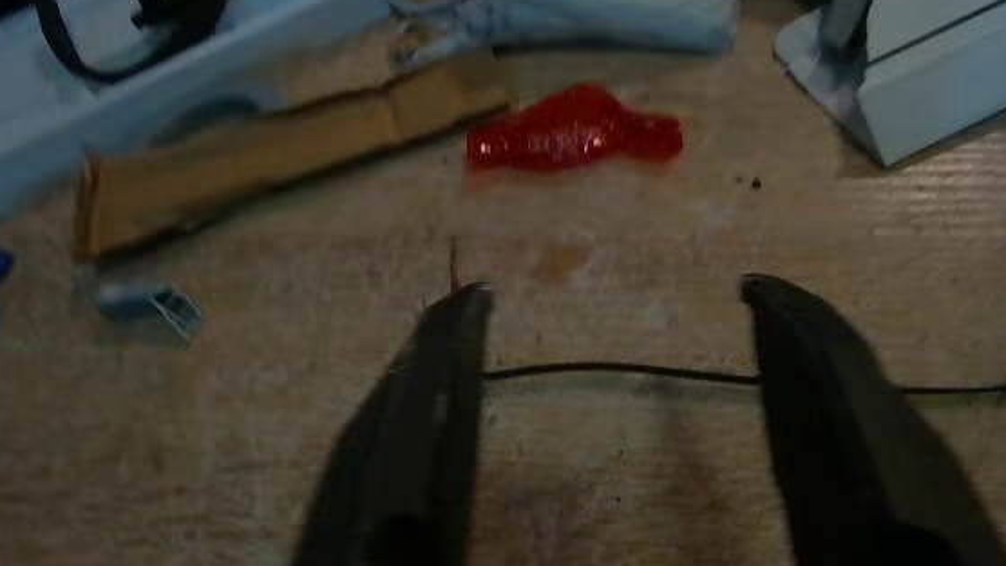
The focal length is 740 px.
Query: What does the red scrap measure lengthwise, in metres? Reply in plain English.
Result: Roughly 0.061 m at its longest.
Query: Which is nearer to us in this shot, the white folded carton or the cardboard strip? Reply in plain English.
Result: The white folded carton is nearer the lens.
